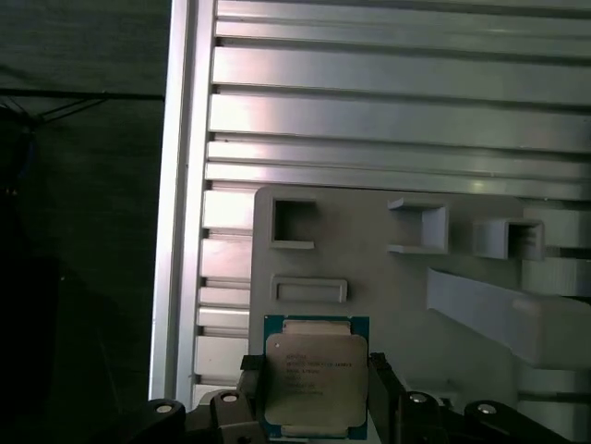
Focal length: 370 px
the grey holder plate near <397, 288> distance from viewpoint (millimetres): 293
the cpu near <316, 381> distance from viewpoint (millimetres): 149
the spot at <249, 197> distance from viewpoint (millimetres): 302
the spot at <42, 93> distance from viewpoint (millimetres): 962
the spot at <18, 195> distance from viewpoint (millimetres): 1162
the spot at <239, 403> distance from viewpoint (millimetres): 106
